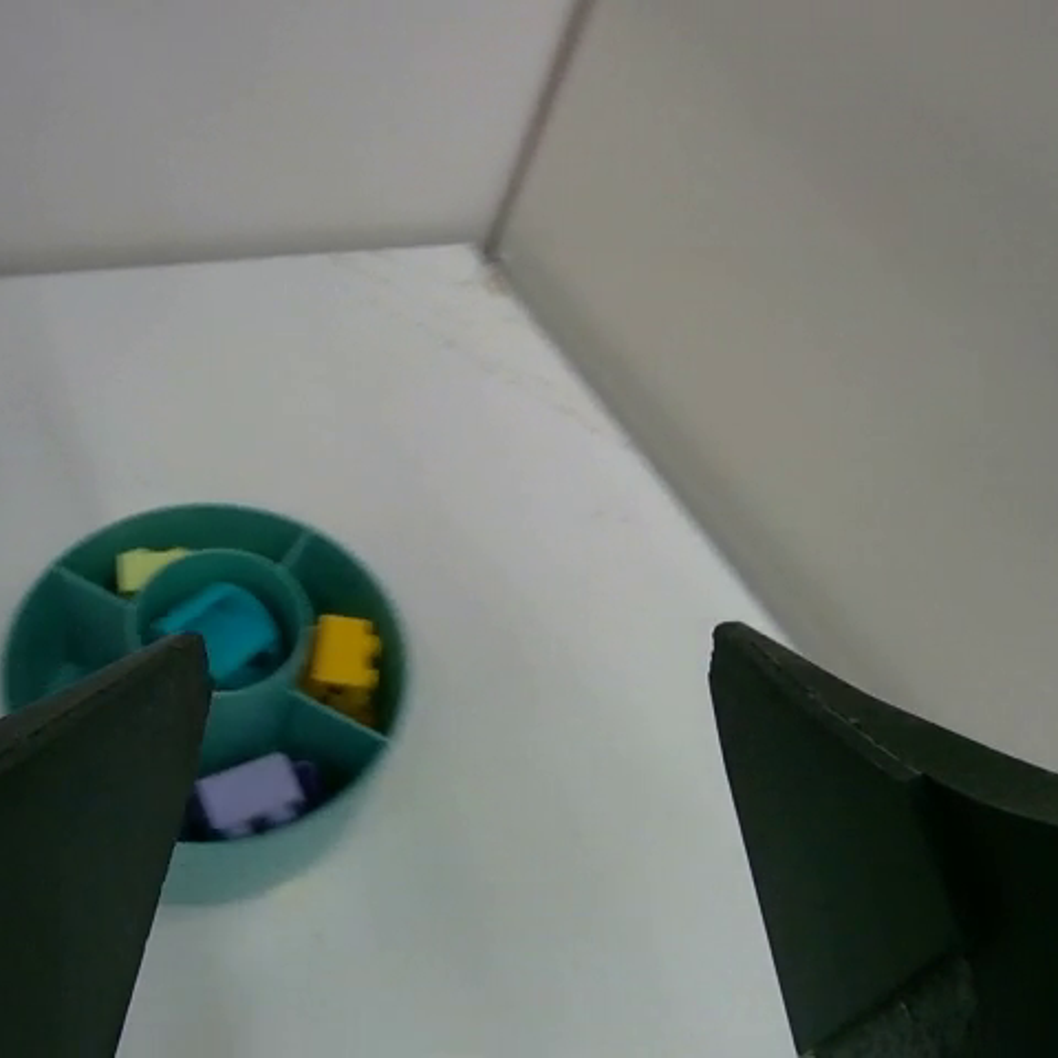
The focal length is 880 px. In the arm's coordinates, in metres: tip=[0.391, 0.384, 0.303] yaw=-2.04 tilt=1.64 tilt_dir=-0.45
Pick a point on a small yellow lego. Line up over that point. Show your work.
Small yellow lego: pixel (340, 677)
Spot straight below the gripper: (263, 1047)
Error right in the image ≈ 0.001 m
Error up in the image ≈ 0.116 m
Image right, in the arm's axes = (cos(yaw), sin(yaw)) = (cos(-2.04), sin(-2.04)) = (-0.452, -0.892)
Image up, in the arm's axes = (-sin(yaw), cos(yaw)) = (0.892, -0.452)
Move = error right * image right + error up * image up = 0.001 * (-0.452, -0.892) + 0.116 * (0.892, -0.452) = (0.103, -0.053) m
Target = tip + move = (0.391, 0.384) + (0.103, -0.053) = (0.494, 0.331) m
Length of the move = sqrt(0.103^2 + (-0.053)^2) = 0.116 m
Lined up before the move (within 0.02 m)? 0.116 >= 0.02, so no
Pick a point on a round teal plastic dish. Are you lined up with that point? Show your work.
Round teal plastic dish: pixel (76, 627)
Spot straight below the gripper: (263, 1047)
Error right in the image ≈ -0.107 m
Error up in the image ≈ 0.132 m
Image right, in the arm's axes = (cos(yaw), sin(yaw)) = (cos(-2.04), sin(-2.04)) = (-0.452, -0.892)
Image up, in the arm's axes = (-sin(yaw), cos(yaw)) = (0.892, -0.452)
Move = error right * image right + error up * image up = -0.107 * (-0.452, -0.892) + 0.132 * (0.892, -0.452) = (0.166, 0.036) m
Target = tip + move = (0.391, 0.384) + (0.166, 0.036) = (0.557, 0.420) m
Length of the move = sqrt(0.166^2 + 0.036^2) = 0.170 m
Lined up (within 0.02 m)? 0.170 >= 0.02, so no
